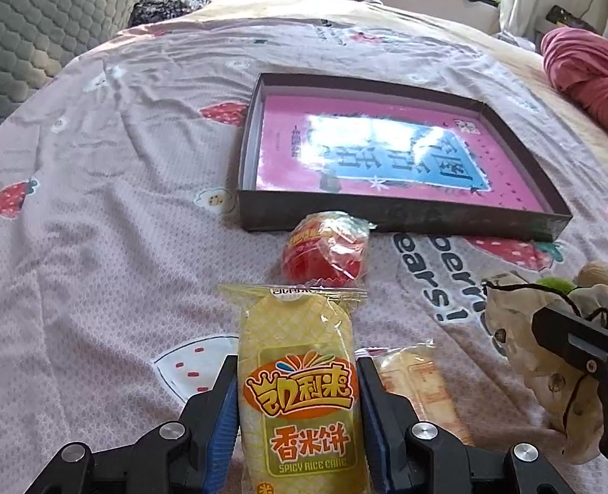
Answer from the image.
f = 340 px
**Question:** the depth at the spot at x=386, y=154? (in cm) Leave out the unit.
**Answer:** 32.0

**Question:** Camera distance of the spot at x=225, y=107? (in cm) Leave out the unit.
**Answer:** 37.1

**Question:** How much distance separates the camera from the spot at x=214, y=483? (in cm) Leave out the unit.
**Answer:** 6.5

